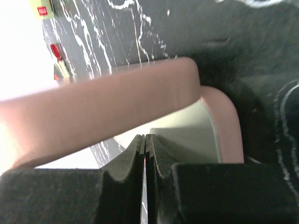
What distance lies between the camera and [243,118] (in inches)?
3.04

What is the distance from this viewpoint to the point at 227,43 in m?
0.070

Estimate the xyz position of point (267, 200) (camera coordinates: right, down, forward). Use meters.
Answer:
(0.019, 0.014, 0.030)

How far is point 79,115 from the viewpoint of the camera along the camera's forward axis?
6.3 cm

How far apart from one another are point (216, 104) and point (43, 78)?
0.636m

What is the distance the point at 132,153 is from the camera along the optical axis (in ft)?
0.322

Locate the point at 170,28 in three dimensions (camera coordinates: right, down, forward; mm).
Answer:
(11, -43, 93)

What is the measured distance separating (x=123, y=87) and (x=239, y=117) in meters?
0.050

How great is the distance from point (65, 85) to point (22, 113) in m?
0.016

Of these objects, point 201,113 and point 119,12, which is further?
point 119,12

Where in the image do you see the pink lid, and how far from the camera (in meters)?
(93,109), 0.064 meters

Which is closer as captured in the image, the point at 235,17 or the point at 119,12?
the point at 235,17

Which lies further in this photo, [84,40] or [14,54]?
[14,54]

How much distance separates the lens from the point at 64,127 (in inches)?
2.44

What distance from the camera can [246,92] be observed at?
0.235ft

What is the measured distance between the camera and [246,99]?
2.87 inches

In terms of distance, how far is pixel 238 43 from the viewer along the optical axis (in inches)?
2.64
